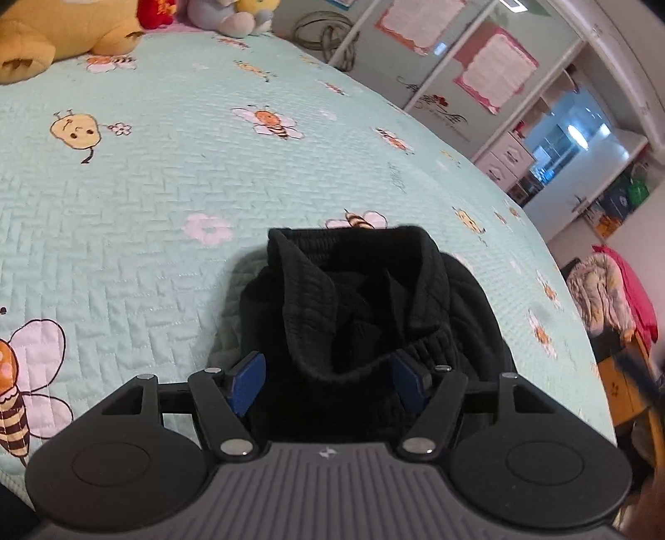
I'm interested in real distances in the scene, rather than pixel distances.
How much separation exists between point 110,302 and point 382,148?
716 mm

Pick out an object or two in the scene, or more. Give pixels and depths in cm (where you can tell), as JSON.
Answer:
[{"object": "mint bee-print bedspread", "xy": [166, 187], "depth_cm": 29.9}, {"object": "wooden cabinet", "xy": [624, 382]}, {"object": "black garment", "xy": [374, 291]}]

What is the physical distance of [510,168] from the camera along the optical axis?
2105mm

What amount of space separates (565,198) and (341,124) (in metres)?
2.79

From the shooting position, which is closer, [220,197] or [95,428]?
[95,428]

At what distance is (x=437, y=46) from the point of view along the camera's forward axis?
1.64m

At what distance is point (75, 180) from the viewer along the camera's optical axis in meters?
0.23

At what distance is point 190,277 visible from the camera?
0.26 metres

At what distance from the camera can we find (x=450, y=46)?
5.298ft

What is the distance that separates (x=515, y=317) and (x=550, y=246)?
246.8 cm

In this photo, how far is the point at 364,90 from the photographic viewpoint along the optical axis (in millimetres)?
1164

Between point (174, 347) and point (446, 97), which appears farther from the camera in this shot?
point (446, 97)

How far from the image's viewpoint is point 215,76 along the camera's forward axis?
53.8cm

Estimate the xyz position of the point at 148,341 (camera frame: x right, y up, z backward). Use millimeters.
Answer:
(-137, -46, -202)

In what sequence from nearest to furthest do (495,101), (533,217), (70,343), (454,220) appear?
1. (70,343)
2. (454,220)
3. (495,101)
4. (533,217)

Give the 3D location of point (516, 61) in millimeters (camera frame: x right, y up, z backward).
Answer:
(1391, 1624, -1505)

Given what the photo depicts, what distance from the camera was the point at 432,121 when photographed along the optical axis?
204.3cm

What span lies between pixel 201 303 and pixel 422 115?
2.35m
